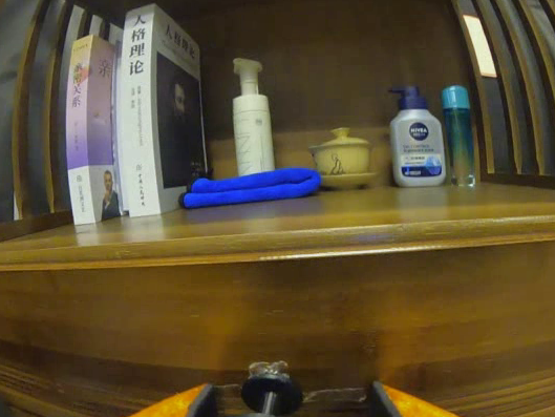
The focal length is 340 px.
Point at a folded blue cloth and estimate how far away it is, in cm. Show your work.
Location: (250, 187)
Edges: (184, 194), (320, 180)
Size in pixels = √((320 − 184)² + (194 − 180)²) = 137 px
Actual size ≈ 13.6 cm
Distance from the camera = focal length × actual size ÷ size in pixels = 340 × 13.6 ÷ 137 = 33.8 cm
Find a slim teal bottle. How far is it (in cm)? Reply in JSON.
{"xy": [457, 131], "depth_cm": 36.3}
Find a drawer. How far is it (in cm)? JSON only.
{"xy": [460, 326], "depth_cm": 13.2}
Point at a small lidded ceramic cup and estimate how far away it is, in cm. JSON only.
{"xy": [341, 154], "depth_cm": 37.3}
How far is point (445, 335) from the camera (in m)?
0.133
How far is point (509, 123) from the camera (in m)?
0.341
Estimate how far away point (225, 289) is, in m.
0.136
